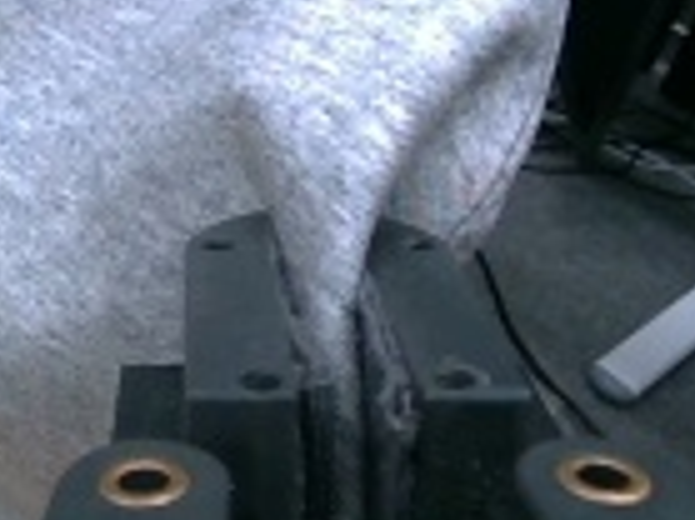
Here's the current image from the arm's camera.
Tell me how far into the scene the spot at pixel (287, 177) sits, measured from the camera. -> 3.9 inches.
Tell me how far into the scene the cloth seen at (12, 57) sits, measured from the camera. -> 6.4 inches.
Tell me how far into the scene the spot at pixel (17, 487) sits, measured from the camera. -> 6.4 inches.
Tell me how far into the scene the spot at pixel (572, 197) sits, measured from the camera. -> 73.1 inches.
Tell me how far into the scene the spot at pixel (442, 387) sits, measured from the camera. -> 3.1 inches.
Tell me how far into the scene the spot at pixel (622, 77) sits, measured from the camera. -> 74.0 inches.
